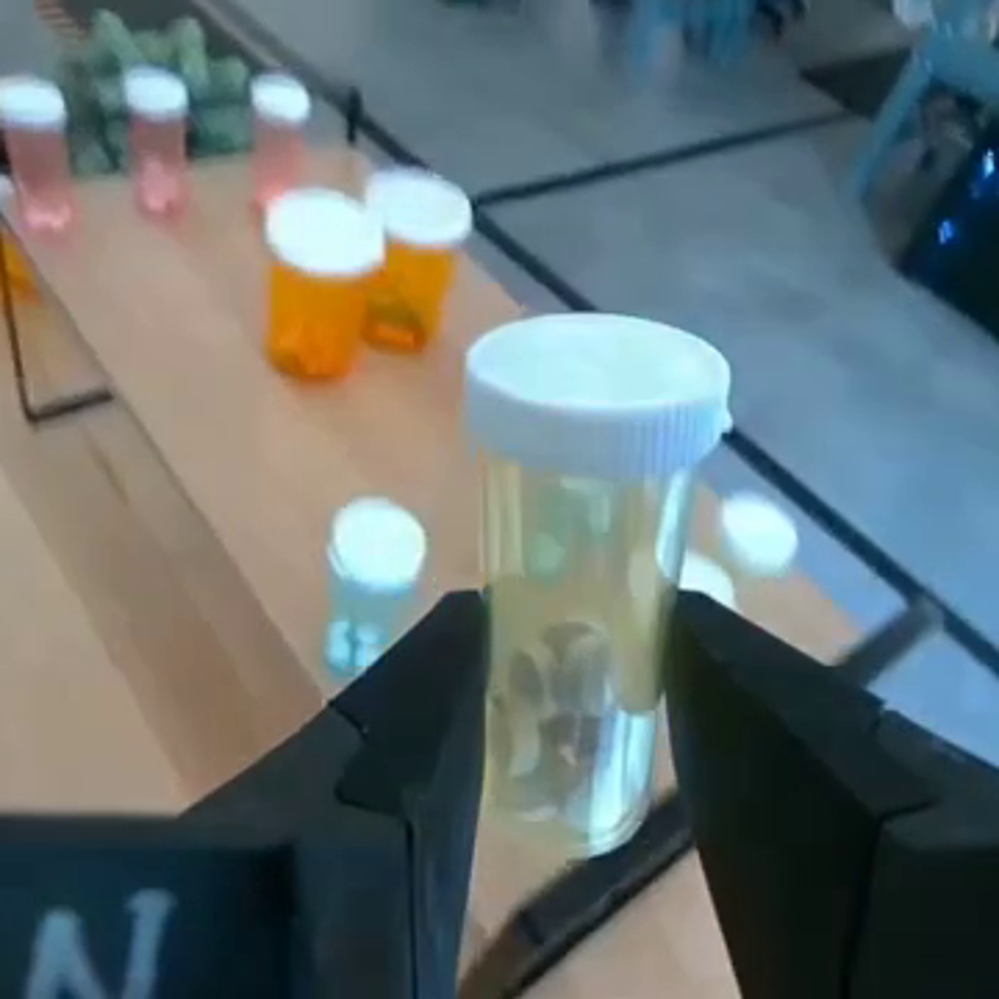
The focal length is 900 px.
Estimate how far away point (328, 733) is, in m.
0.072
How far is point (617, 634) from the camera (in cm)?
10.2
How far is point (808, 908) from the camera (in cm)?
6.9
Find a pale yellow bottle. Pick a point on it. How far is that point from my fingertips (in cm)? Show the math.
Where the fingertips would meet: pixel (564, 645), depth ≈ 10.9 cm
Pale yellow bottle: pixel (581, 600), depth ≈ 10.0 cm
Forward = object depth - fingertip depth = 10.0 - 10.9 = -0.9 cm
Right of the fingertips ≈ 0.1 cm
Down from the fingertips ≈ -0.6 cm
Total distance = sqrt(forward^2 + right^2 + down^2) = sqrt((-0.9)^2 + 0.1^2 + (-0.6)^2) = 1.1 cm
